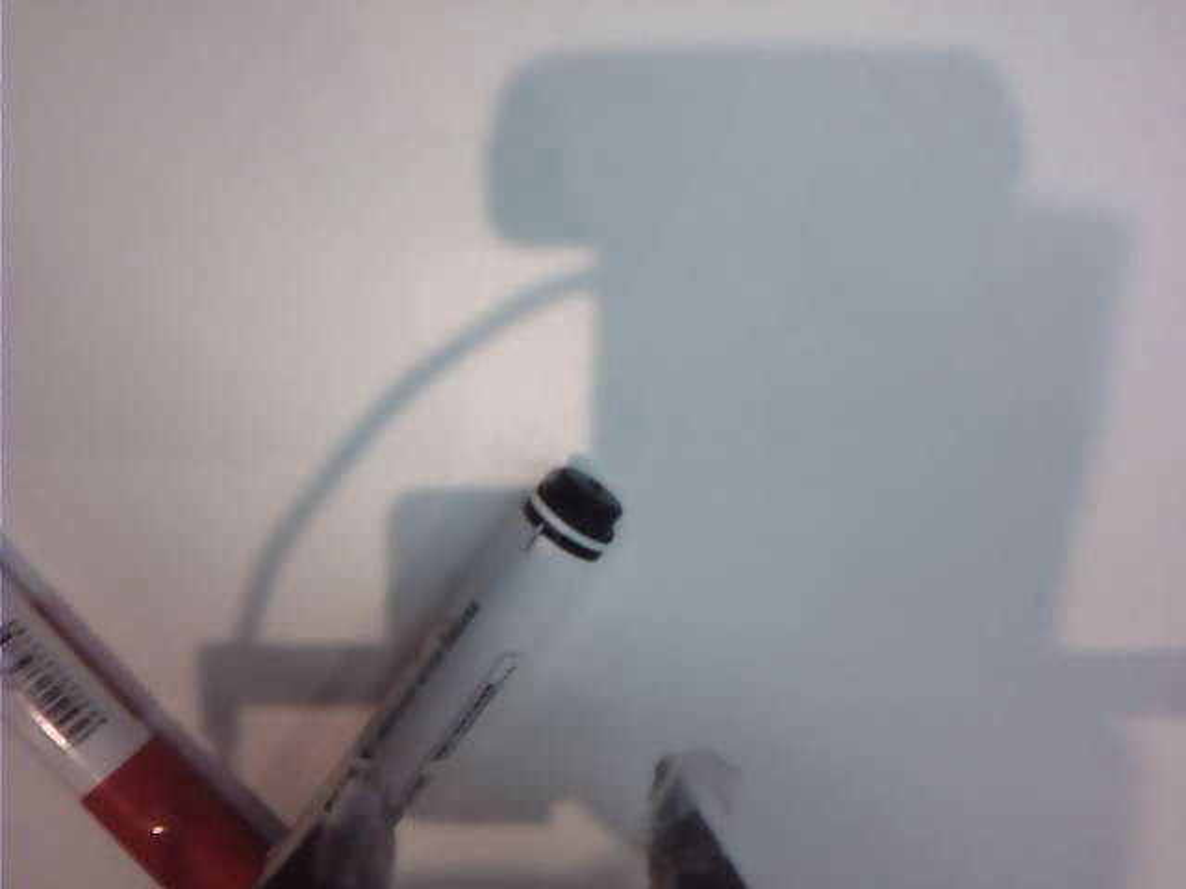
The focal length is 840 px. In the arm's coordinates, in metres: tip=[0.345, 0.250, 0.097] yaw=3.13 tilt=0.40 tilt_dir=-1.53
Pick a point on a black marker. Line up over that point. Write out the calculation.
Black marker: pixel (482, 676)
Spot straight below the gripper: (563, 608)
Gap right in the picture: about -0.013 m
Gap up in the picture: about -0.009 m
Picture right, in the arm's axes = (cos(yaw), sin(yaw)) = (cos(3.13), sin(3.13)) = (-1.000, 0.012)
Picture up, in the arm's axes = (-sin(yaw), cos(yaw)) = (-0.012, -1.000)
Move = gap right * picture right + gap up * picture up = -0.013 * (-1.000, 0.012) + (-0.009) * (-0.012, -1.000) = (0.013, 0.009) m
Goal = tip + move = (0.345, 0.250) + (0.013, 0.009) = (0.358, 0.259) m
Distance to move = sqrt(0.013^2 + 0.009^2) = 0.016 m
Lined up before the move (within 0.02 m)? 0.016 < 0.02, so yes
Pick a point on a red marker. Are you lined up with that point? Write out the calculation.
Red marker: pixel (93, 741)
Spot straight below the gripper: (563, 608)
Gap right in the picture: about -0.082 m
Gap up in the picture: about -0.024 m
Picture right, in the arm's axes = (cos(yaw), sin(yaw)) = (cos(3.13), sin(3.13)) = (-1.000, 0.012)
Picture up, in the arm's axes = (-sin(yaw), cos(yaw)) = (-0.012, -1.000)
Move = gap right * picture right + gap up * picture up = -0.082 * (-1.000, 0.012) + (-0.024) * (-0.012, -1.000) = (0.082, 0.023) m
Goal = tip + move = (0.345, 0.250) + (0.082, 0.023) = (0.427, 0.273) m
Distance to move = sqrt(0.082^2 + 0.023^2) = 0.085 m
Lined up (within 0.02 m)? 0.085 >= 0.02, so no
